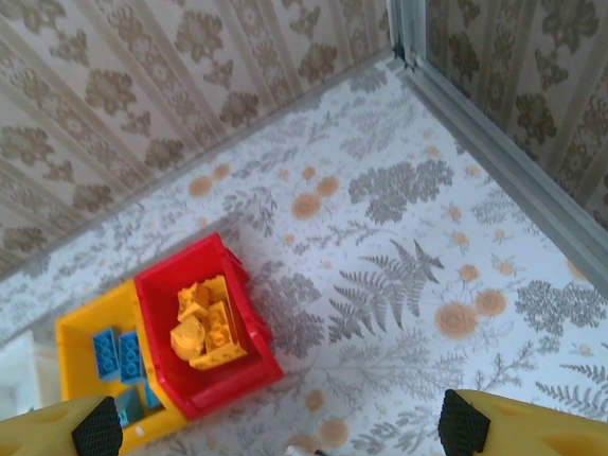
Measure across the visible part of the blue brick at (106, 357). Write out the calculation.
Real size ~ 6.7 cm
Endpoints: (103, 331), (109, 380)
Apparent size = sqrt((109 - 103)**2 + (380 - 331)**2) = 49 px
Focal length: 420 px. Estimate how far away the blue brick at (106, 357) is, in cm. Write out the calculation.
Depth = focal length * real size / apparent size = 420 * 6.7 / 49 = 57.4 cm
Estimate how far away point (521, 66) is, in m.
0.455
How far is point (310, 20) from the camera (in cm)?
58.0
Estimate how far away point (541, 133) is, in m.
0.481
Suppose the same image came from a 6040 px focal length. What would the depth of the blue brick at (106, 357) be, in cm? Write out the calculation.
Depth = focal length * real size / apparent size = 6040 * 6.7 / 49 = 825.9 cm
